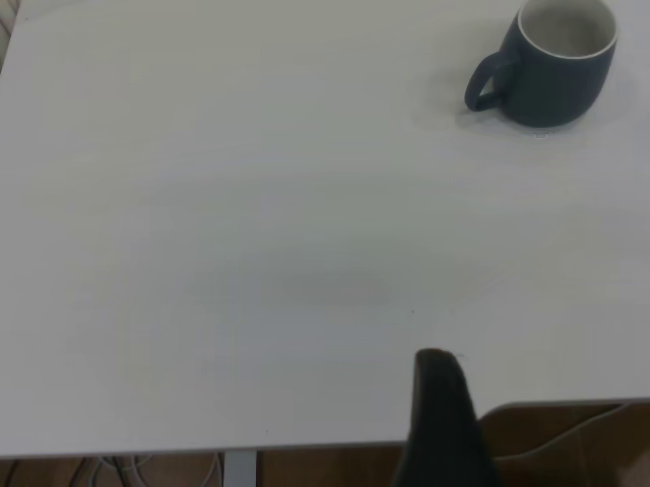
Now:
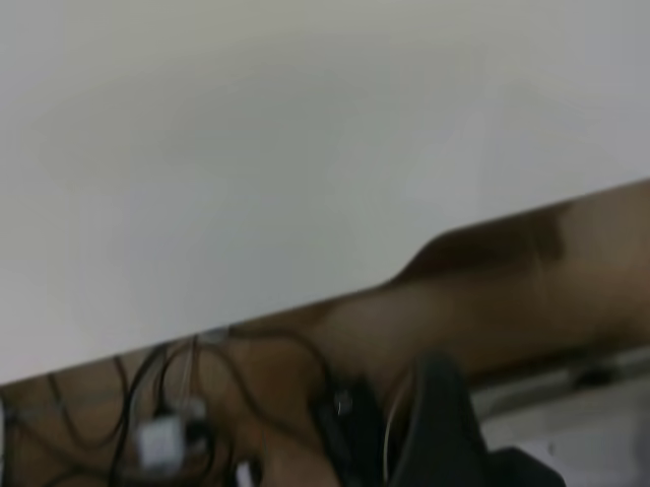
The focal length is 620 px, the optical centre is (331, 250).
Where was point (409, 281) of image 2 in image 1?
out of view
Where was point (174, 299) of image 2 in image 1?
[239, 407]
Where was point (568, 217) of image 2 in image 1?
[633, 473]
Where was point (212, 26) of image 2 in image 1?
[331, 187]
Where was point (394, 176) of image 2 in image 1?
[468, 338]
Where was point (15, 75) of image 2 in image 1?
[163, 194]
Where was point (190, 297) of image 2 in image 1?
[254, 409]
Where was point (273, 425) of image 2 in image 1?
out of view
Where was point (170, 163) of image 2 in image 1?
[268, 286]
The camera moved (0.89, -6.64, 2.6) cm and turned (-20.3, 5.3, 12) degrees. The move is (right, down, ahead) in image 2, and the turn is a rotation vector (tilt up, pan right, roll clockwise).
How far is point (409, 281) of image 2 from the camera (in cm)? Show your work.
Match in image 1: out of view, so can't triangulate
Depth ≈ 122.3 cm
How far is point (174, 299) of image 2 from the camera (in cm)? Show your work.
Match in image 1: (239, 407)
Lens distortion: small
Corrected for the turn = (239, 407) rotated by (20.3, -5.3, -12) degrees = (195, 207)
Disparity in y = 207 - 299 = -92 px
Pixels from centre = 207 - 250 = -43 px
Depth = (focal length × move down - pixels from centre × move ahead) / disparity = (620 × (-6.64) - (-43) × 2.6) / (-92) = (-4116.8 - (-111.8)) / (-92) = -4005 / (-92) = 43.5 cm
